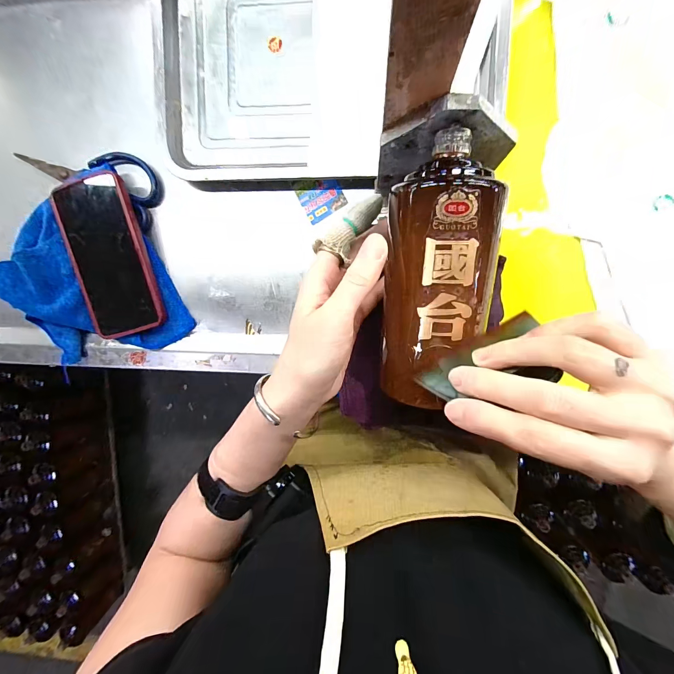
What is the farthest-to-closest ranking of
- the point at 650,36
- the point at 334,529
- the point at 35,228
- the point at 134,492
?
the point at 134,492 → the point at 35,228 → the point at 650,36 → the point at 334,529

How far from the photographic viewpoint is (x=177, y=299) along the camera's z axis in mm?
354

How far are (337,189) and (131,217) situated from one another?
0.728 feet

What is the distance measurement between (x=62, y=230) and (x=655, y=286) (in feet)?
2.005

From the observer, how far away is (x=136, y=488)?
3.560 feet

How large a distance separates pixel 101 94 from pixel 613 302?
59.2 cm

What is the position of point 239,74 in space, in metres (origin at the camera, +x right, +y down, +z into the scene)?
(-0.103, -0.277, 0.328)

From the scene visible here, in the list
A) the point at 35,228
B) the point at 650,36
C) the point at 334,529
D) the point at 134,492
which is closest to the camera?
the point at 334,529

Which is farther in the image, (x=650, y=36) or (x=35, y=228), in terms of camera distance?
(x=35, y=228)

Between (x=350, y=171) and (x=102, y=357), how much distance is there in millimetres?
350

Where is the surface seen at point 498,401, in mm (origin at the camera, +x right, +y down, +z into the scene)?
(86, 34, 166)

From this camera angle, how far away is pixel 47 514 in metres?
0.933

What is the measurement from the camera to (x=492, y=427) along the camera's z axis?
160 mm

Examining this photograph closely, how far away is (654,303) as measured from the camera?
0.299 meters

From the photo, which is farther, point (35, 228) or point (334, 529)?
point (35, 228)

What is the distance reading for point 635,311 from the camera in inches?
11.77

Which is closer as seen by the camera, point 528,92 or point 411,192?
point 411,192

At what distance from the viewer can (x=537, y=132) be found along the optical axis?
0.301m

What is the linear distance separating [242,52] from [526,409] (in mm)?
423

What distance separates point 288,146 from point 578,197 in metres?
0.296

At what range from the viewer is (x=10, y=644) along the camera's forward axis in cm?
98.2

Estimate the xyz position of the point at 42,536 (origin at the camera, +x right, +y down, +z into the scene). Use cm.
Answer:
(-86.9, 58.9, 91.7)

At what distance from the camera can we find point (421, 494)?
0.211 metres
